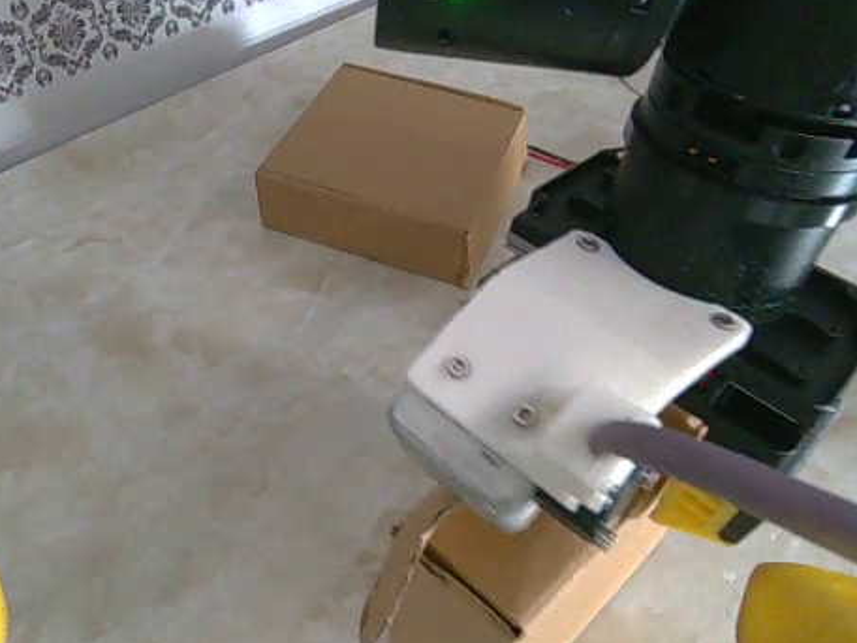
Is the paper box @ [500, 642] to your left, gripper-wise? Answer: No.
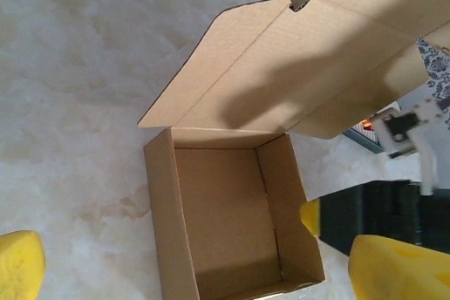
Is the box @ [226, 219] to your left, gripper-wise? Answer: No.
